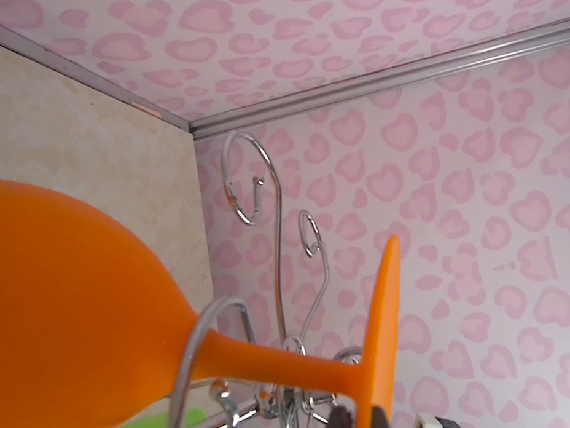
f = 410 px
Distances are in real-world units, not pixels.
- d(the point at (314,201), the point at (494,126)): 37.8 centimetres
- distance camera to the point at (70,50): 58.9 centimetres
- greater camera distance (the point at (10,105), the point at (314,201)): the point at (314,201)
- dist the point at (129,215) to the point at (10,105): 19.7 centimetres
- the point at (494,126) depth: 73.1 centimetres
